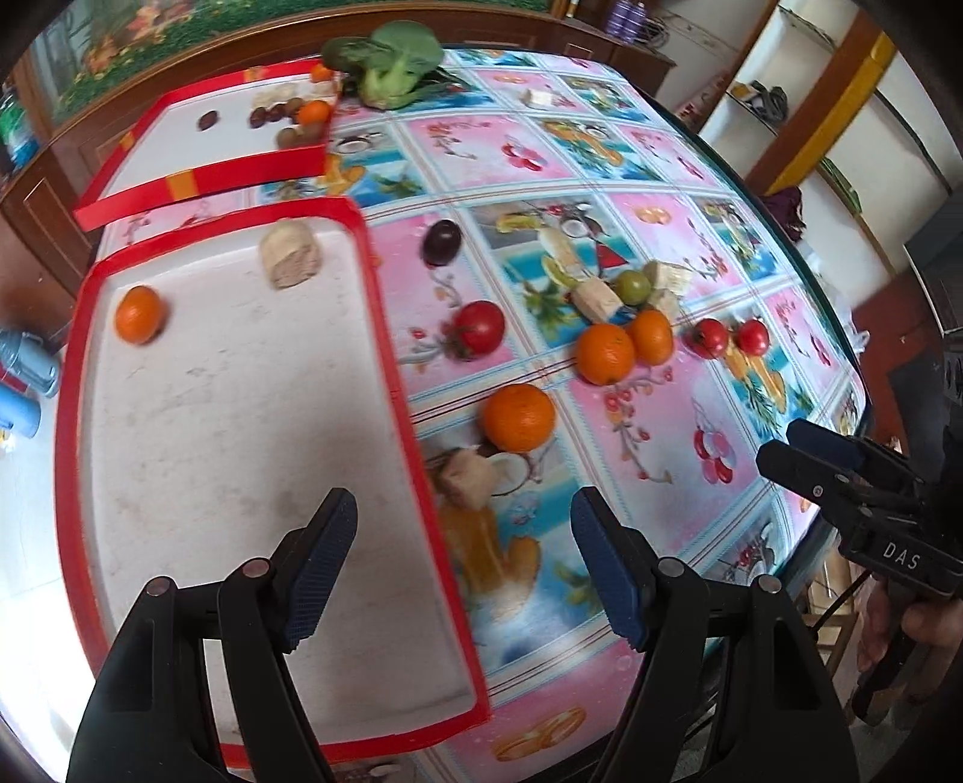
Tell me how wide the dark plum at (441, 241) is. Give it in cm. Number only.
2.4
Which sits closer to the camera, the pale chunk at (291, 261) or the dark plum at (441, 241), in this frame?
pale chunk
